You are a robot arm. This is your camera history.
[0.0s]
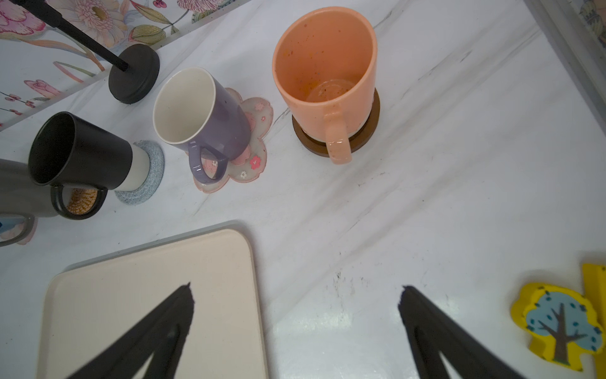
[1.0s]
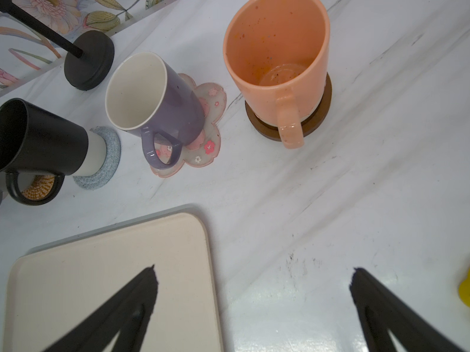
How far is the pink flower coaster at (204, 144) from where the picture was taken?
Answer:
28.4 cm
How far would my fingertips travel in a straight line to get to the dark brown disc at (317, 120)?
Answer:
19.1 cm
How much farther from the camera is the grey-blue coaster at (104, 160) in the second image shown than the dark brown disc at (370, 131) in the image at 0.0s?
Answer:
8.2 cm
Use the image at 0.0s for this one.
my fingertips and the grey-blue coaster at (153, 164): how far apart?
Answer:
34.4 cm
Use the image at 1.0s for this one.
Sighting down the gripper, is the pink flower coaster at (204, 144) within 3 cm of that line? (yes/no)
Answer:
No
